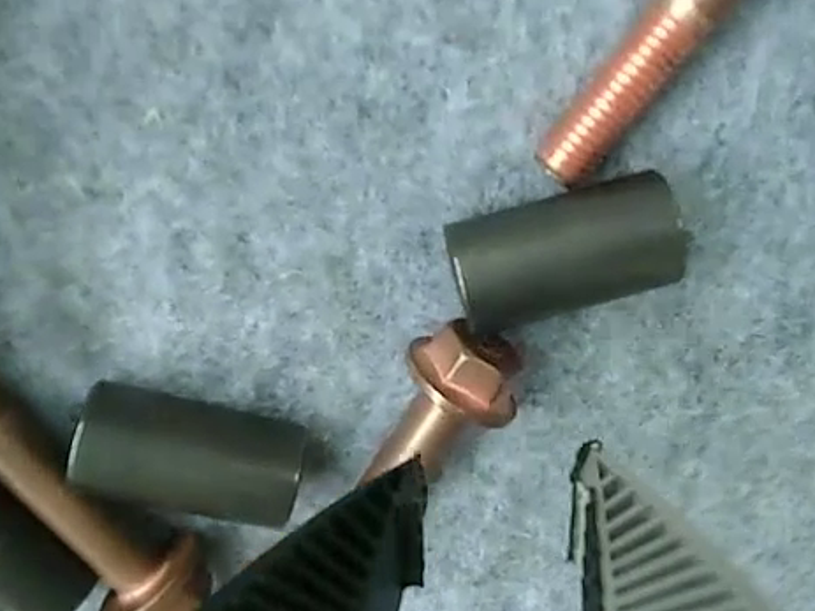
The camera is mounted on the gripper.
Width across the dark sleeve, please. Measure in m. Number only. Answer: 0.018
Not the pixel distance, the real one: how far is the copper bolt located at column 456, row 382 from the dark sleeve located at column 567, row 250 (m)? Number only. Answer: 0.026
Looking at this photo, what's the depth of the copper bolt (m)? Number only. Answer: 0.122
